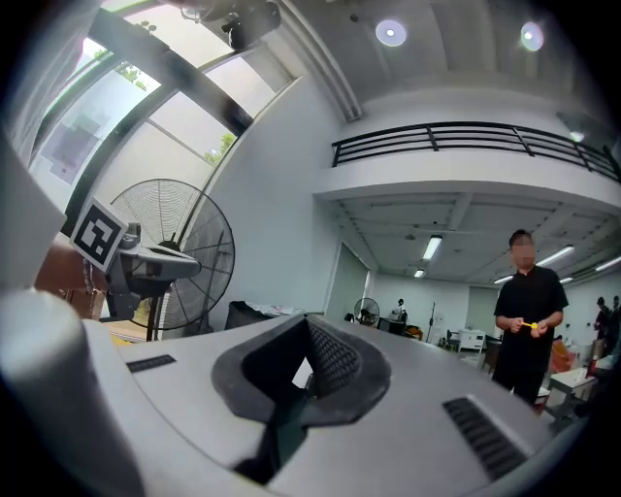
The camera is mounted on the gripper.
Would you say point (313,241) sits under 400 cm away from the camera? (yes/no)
Yes.
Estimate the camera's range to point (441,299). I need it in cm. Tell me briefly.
The camera is separated from point (441,299) by 427.2 cm.
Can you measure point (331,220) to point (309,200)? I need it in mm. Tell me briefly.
The distance separating point (331,220) and point (309,200) is roughly 714 mm.
